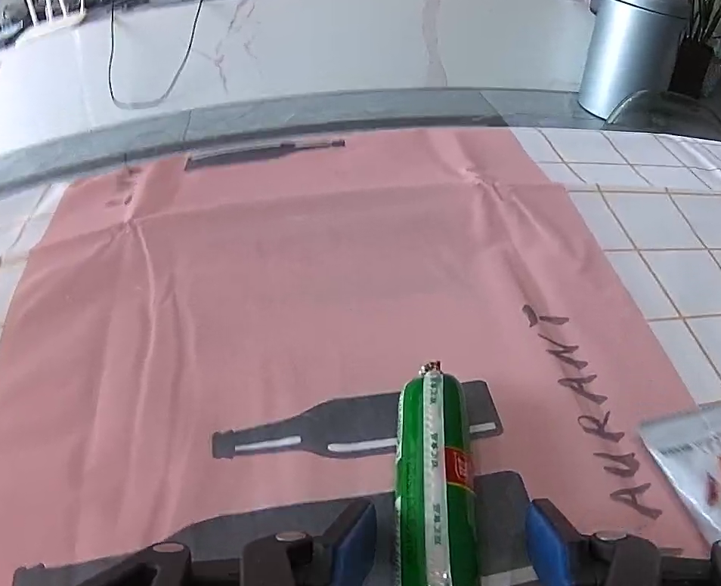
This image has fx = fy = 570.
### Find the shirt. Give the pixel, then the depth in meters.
Shirt not visible.

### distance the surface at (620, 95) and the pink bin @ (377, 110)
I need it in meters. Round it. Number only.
No pink bin visible.

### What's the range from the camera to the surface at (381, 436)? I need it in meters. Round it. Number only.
0.18

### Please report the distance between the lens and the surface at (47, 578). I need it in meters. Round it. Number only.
0.14

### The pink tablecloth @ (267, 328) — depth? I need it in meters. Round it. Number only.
0.22

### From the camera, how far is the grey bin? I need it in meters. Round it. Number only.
1.27

